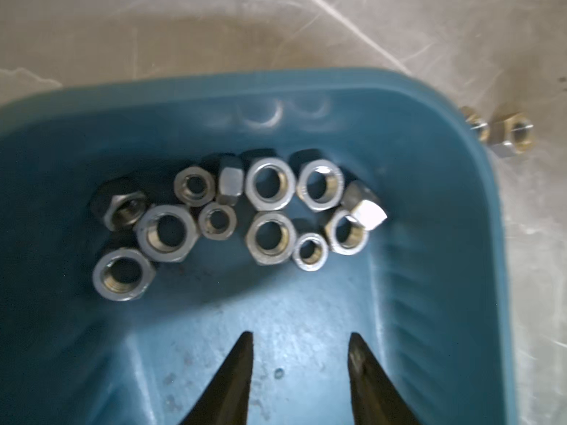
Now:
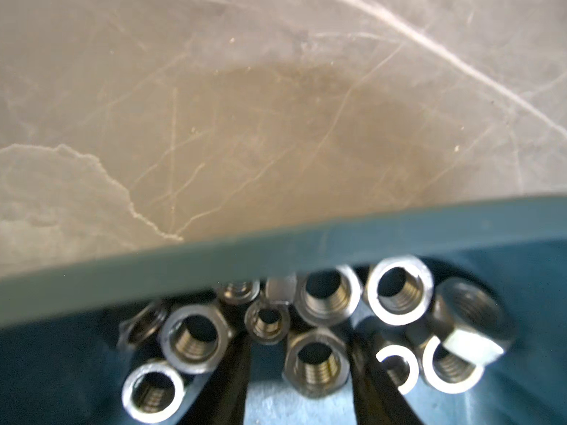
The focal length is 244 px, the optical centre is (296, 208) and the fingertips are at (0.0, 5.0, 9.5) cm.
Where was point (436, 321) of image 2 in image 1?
[347, 199]
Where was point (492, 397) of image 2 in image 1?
[385, 264]
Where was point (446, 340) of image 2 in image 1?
[354, 209]
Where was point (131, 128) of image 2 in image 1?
[93, 59]
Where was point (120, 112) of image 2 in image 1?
[83, 41]
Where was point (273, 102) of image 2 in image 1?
[222, 48]
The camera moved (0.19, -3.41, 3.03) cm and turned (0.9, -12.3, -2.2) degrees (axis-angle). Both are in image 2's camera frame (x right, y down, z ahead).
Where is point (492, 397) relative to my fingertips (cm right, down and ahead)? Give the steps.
Same point in image 1: (385, 264)
Lens distortion: small
With the camera's turn undone = (385, 264) rotated by (-0.9, 12.3, 2.2) degrees = (448, 279)
Shift in y = 279 - 397 = -118 px
Pixels from centre = 279 - 208 = 71 px
Depth = (focal length * move down - pixels from centre * move ahead) / shift = (244 * (-3.41) - 71 * 3.03) / (-118) = (-832.04 - 215.13) / (-118) = -1047.17 / (-118) = 8.9 cm
Right of the camera ≈ 7.2 cm
Down from the camera ≈ 6.5 cm
Offset = (right, down, depth) - fingertips = (7.2, 6.5, 8.9) - (0.0, 5.0, 9.5) = (7.2, 1.5, -0.6) cm
Would the fingertips close on that exact spot? no
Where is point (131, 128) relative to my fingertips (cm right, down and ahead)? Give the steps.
Same point in image 1: (93, 59)
Lens distortion: small
With the camera's turn undone = (93, 59) rotated by (-0.9, 12.3, 2.2) degrees = (175, 78)
Shift in y = 78 - 128 = -50 px
Pixels from centre = 78 - 208 = -130 px
Depth = (focal length * move down - pixels from centre * move ahead) / shift = (244 * (-3.41) - (-130) * 3.03) / (-50) = (-832.04 - (-393.9)) / (-50) = -438.14 / (-50) = 8.8 cm
Right of the camera ≈ -6.0 cm
Down from the camera ≈ -2.7 cm
Offset = (right, down, depth) - fingertips = (-6.0, -2.7, 8.8) - (0.0, 5.0, 9.5) = (-6.0, -7.7, -0.7) cm
Would the fingertips close on that exact spot? no
